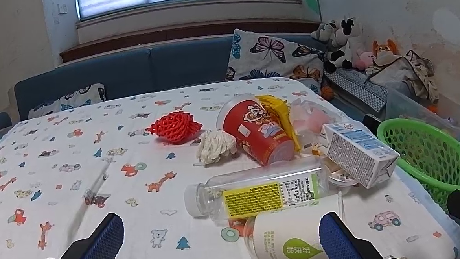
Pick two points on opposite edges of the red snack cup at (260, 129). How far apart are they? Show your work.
Real size ~ 6.3 cm
Edge pixels: (241, 146), (272, 119)
Size in the image = sqrt((272 - 241)**2 + (146 - 119)**2) = 41 px
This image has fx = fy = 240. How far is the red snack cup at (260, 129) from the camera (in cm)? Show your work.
Distance = focal length * real size / size in the image = 240 * 6.3 / 41 = 36.9 cm
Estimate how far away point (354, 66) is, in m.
1.216
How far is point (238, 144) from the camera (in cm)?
38.8
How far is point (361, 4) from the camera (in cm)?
115.8
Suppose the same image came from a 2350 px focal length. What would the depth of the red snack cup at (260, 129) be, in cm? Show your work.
Distance = focal length * real size / size in the image = 2350 * 6.3 / 41 = 361.1 cm
